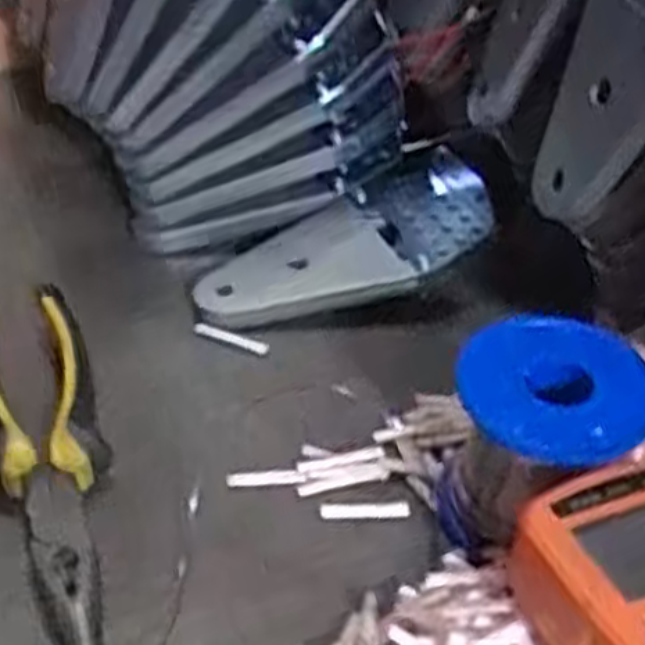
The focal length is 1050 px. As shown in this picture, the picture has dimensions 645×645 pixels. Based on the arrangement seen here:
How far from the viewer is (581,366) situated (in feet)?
1.116

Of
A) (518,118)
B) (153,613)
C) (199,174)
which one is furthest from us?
(199,174)

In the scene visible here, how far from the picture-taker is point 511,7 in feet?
1.388

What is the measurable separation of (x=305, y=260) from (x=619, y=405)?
0.169 meters

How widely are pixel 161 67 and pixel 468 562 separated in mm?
226

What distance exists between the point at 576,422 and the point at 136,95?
0.224 m

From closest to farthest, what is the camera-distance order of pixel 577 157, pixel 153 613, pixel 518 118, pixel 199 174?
pixel 153 613 → pixel 577 157 → pixel 518 118 → pixel 199 174

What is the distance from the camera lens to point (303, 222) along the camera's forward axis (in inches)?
19.02

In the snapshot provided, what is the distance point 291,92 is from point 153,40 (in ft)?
0.225

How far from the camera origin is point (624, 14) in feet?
1.169

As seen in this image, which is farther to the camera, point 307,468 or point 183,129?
point 183,129

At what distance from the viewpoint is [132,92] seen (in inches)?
17.01

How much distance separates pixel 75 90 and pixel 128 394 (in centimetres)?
12.9

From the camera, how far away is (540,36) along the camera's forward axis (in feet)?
1.329

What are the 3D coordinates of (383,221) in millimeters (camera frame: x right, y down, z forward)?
(27, -46, 479)

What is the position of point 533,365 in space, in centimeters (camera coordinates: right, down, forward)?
(6.7, 1.4, 34.1)

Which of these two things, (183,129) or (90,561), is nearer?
(90,561)

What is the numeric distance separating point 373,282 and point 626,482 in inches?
6.80

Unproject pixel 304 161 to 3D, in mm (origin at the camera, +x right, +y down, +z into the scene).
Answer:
(-9, -74, 484)

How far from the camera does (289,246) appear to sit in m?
0.469

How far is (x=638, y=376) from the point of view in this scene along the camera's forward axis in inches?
13.39

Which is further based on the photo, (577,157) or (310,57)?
(310,57)

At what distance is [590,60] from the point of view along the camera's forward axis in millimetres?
369
